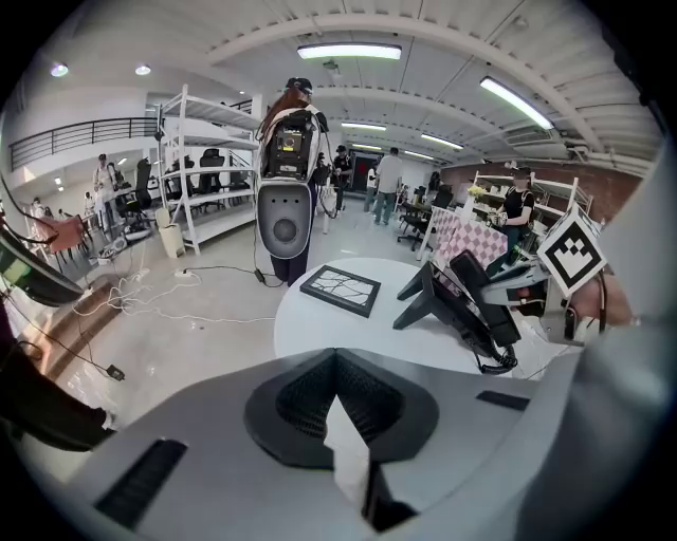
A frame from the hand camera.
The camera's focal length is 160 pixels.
Question: I need the depth offset of point column 343, row 152 relative to point column 267, row 228, please.
a: 37.9 in
b: 18.3 in
c: 78.5 in
Answer: c

Question: which one is more distant point column 414, row 269 or point column 367, row 344
a: point column 367, row 344
b: point column 414, row 269
Answer: b

Question: I need to know which of point column 274, row 231 and point column 229, row 238 is farther from the camera.
a: point column 229, row 238
b: point column 274, row 231
Answer: a

Question: Can you tell how far point column 384, row 128 is from the camera?
a: 61.9 in
b: 123.0 in
c: 31.1 in
d: 15.7 in
Answer: b

Question: How long would a straight line from point column 367, row 344 to point column 229, row 238 be?
a: 179.6 in
b: 98.2 in
c: 328.4 in
Answer: b

